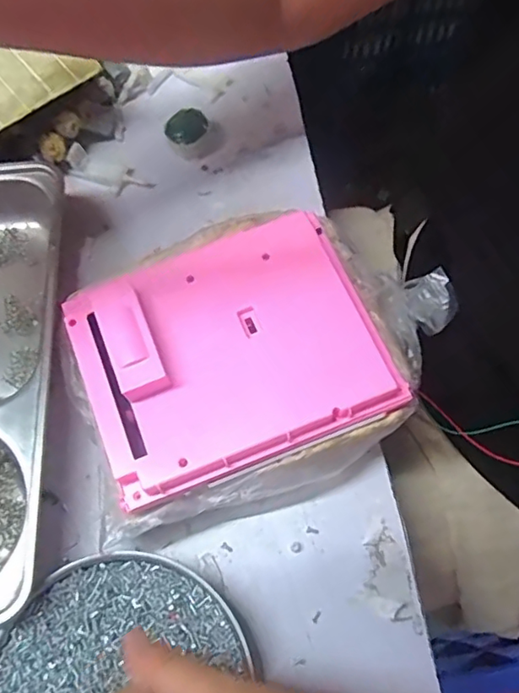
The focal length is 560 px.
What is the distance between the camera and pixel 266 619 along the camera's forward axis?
29.6 centimetres

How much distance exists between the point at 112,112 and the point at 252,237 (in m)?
0.19

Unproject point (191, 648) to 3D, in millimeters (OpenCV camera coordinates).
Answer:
(-36, 158, 279)

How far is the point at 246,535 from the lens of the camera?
314 mm

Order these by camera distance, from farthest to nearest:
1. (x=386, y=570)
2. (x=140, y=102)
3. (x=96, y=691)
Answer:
(x=140, y=102)
(x=386, y=570)
(x=96, y=691)

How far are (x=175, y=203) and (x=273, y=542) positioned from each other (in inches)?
9.64

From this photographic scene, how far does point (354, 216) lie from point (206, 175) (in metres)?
0.15

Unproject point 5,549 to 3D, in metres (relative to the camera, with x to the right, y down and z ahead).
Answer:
(-0.143, 0.114, 0.301)

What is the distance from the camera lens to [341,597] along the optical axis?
298 mm

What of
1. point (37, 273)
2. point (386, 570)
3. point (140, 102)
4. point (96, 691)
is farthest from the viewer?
point (140, 102)

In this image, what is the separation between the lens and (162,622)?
11.22 inches

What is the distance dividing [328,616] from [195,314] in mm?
181

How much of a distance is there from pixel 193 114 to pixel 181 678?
0.36 metres

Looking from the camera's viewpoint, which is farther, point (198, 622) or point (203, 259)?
point (203, 259)

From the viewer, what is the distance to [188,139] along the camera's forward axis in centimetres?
40.9

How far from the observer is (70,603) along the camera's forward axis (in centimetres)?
28.4

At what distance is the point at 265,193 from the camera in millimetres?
410

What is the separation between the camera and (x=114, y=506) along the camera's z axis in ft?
0.96

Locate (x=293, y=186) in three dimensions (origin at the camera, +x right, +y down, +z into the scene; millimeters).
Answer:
(24, -114, 409)

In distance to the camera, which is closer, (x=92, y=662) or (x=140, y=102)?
(x=92, y=662)

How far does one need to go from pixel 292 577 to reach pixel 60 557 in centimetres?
13.3

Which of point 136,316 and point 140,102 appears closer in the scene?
point 136,316

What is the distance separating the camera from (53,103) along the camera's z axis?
386mm
